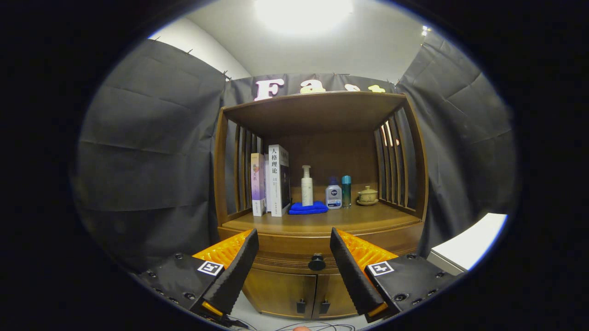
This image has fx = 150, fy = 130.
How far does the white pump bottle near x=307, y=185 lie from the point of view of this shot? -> 549mm
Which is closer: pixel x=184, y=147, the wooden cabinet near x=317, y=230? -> the wooden cabinet near x=317, y=230
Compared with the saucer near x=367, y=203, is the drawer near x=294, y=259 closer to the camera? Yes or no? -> yes
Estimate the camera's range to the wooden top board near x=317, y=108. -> 414mm
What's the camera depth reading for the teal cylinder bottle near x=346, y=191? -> 534mm
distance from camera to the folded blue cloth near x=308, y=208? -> 485mm
